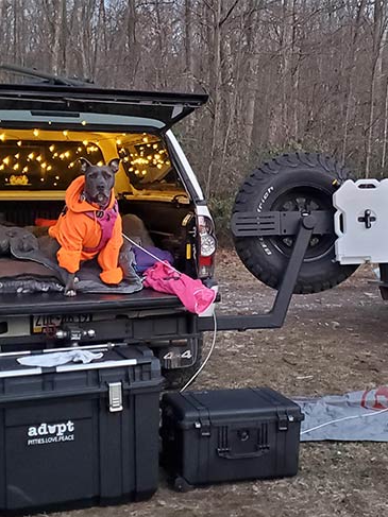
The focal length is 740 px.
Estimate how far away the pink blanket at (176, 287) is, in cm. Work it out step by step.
Endpoints: (147, 269), (211, 305)
Real size: about 40.0 cm
Size in pixels = sqrt((211 - 147)^2 + (305 - 269)^2) = 73 px
Depth = focal length * real size / size in pixels = 740 * 40.0 / 73 = 405.5 cm
